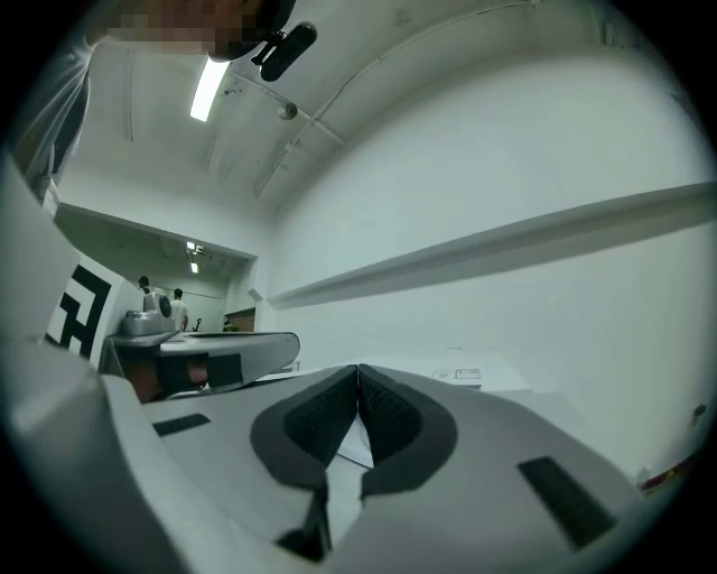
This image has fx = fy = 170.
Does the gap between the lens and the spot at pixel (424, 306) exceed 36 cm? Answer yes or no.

yes

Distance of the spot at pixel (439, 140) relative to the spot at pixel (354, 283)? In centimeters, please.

approximately 105.8 cm

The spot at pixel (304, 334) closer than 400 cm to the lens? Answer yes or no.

yes

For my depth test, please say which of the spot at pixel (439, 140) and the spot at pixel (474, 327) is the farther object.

the spot at pixel (439, 140)

